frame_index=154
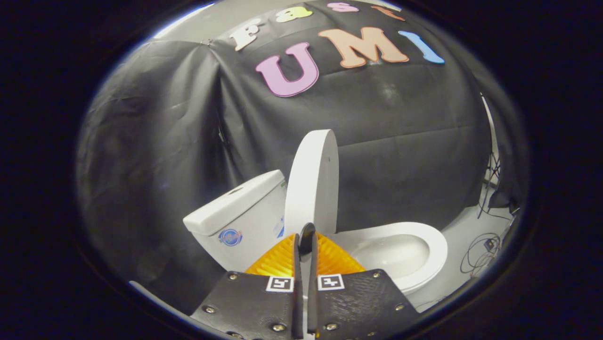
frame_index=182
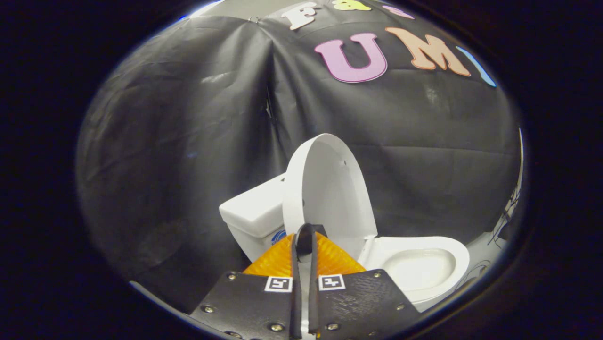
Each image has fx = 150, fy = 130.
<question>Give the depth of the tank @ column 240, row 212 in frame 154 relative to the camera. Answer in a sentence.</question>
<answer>The camera sees the tank @ column 240, row 212 in frame 154 at a depth of 27.9 centimeters.</answer>
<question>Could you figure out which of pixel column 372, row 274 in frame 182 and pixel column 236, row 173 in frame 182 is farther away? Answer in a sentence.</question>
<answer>Of pixel column 372, row 274 in frame 182 and pixel column 236, row 173 in frame 182, the one sitting further away is pixel column 236, row 173 in frame 182.</answer>
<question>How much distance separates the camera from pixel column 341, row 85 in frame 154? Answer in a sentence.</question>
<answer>The camera is separated from pixel column 341, row 85 in frame 154 by 56.7 centimeters.</answer>
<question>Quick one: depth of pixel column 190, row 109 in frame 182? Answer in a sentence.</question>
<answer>From where the picture was taken, pixel column 190, row 109 in frame 182 is about 40.2 centimeters away.</answer>
